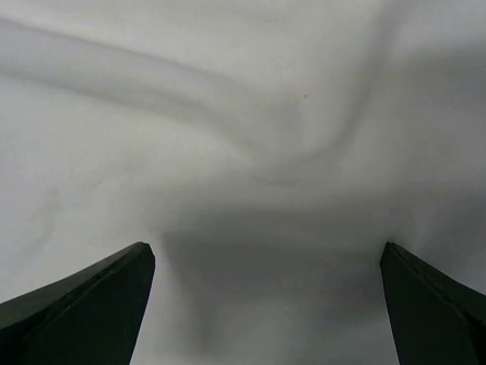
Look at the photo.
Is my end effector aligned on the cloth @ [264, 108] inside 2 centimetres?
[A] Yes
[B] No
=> B
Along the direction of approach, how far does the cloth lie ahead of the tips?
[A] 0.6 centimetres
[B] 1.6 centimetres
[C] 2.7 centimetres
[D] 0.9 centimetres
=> C
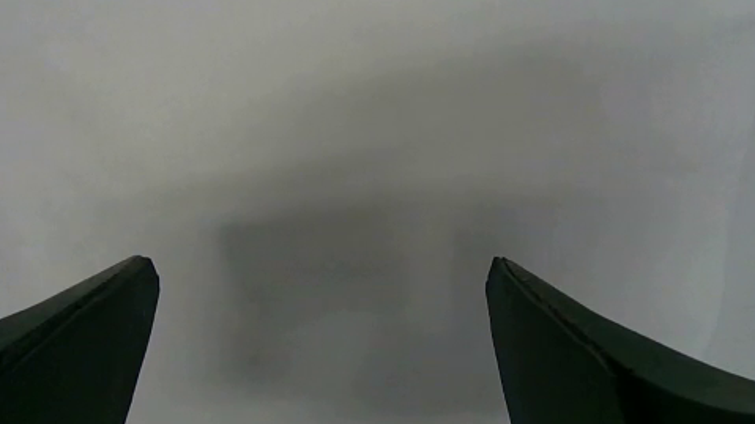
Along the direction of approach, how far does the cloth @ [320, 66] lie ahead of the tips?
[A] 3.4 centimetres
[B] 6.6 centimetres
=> B
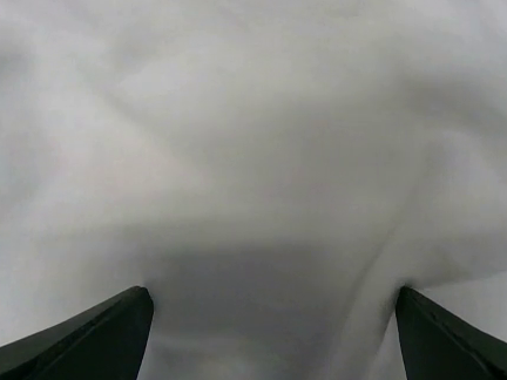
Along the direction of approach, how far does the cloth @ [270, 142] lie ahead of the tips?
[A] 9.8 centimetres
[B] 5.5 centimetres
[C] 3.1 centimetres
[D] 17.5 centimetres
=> C
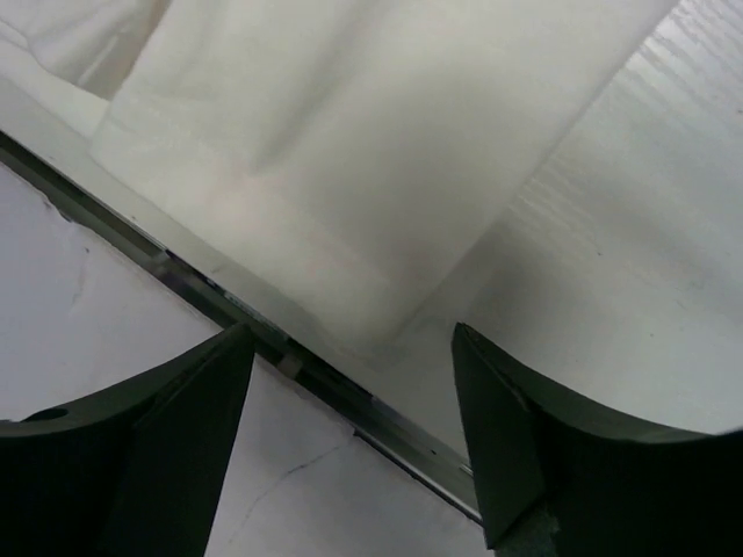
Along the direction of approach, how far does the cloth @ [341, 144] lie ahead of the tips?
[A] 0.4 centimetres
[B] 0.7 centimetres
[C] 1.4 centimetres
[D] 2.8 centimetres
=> D
